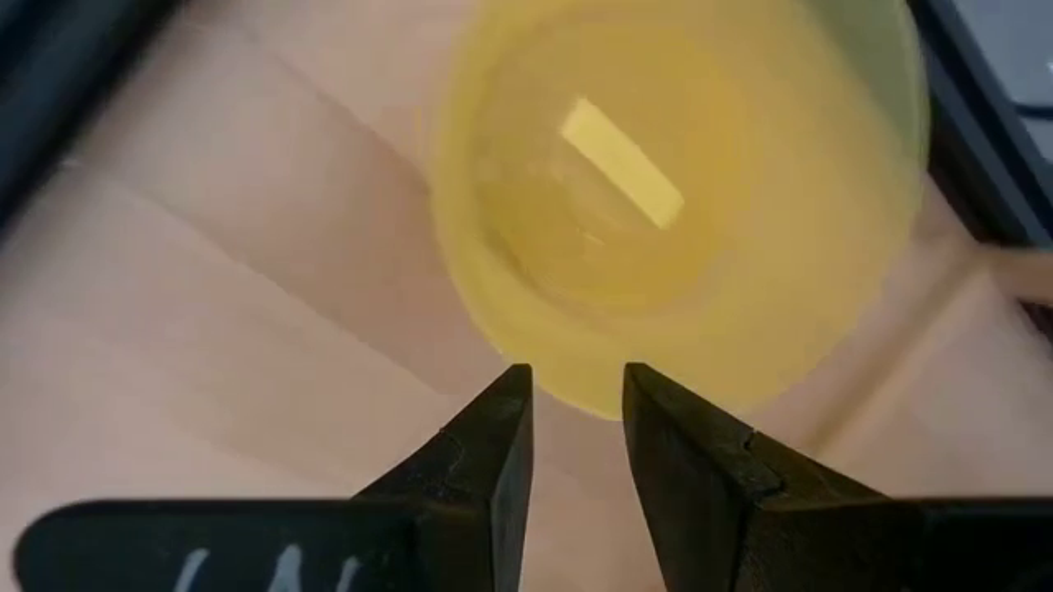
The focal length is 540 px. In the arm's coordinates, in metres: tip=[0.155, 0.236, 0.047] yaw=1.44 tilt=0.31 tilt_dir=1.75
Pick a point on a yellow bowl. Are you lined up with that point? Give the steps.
Yellow bowl: pixel (681, 147)
Spot straight below the gripper: (513, 323)
Offset right in the image: about 0.052 m
Offset up in the image: about 0.050 m
Image right, in the arm's axes = (cos(yaw), sin(yaw)) = (cos(1.44), sin(1.44)) = (0.130, 0.991)
Image up, in the arm's axes = (-sin(yaw), cos(yaw)) = (-0.991, 0.130)
Move = offset right * image right + offset up * image up = 0.052 * (0.130, 0.991) + 0.050 * (-0.991, 0.130) = (-0.043, 0.058) m
New position = tip + move = (0.155, 0.236) + (-0.043, 0.058) = (0.112, 0.294) m
Distance to move = sqrt((-0.043)^2 + 0.058^2) = 0.072 m
Lined up (within 0.02 m)? 0.072 >= 0.02, so no
